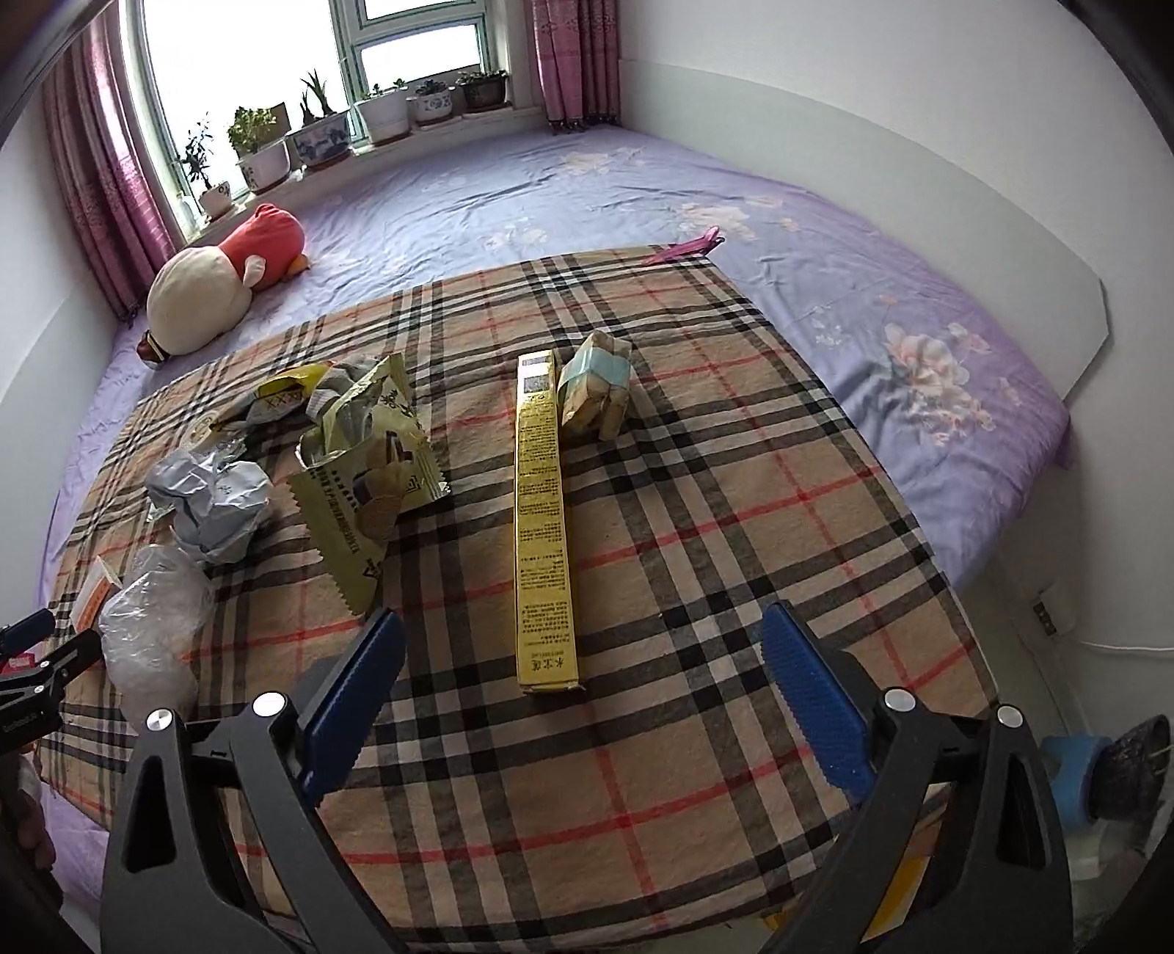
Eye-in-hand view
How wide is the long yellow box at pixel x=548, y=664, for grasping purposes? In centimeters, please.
~1.7 centimeters
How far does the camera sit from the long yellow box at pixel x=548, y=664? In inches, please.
~4.8 inches
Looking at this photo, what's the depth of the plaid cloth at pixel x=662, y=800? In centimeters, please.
~10.5 centimeters
